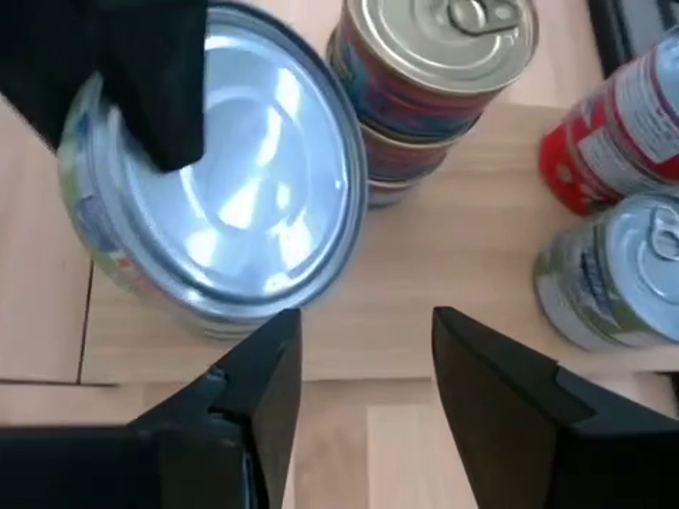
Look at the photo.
**Which is nearer to the fingers' tips: the blue-and-red-labelled tin at 426,55 or the silver lid at 672,259? Return JSON.**
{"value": "blue-and-red-labelled tin"}

